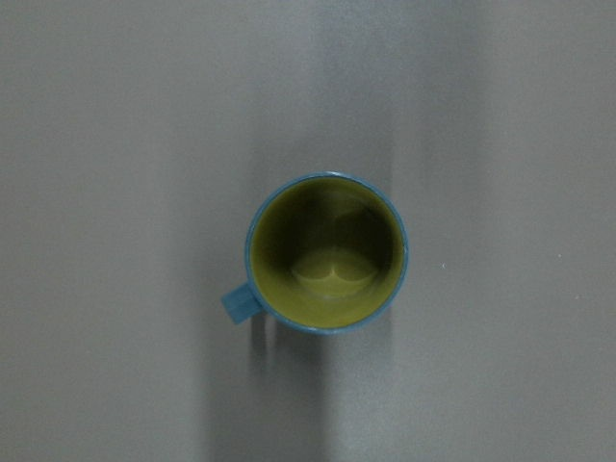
depth at the dark slate-blue cup at pixel column 328, row 252 = 32.3 cm
distance point column 460, row 409 to the dark slate-blue cup at pixel column 328, row 252 = 14.5 cm
distance from camera to point column 460, row 409 = 31.5 cm
point column 593, row 290 camera depth = 30.5 cm
Distance (point column 179, row 146, point column 528, row 178) = 25.3 cm
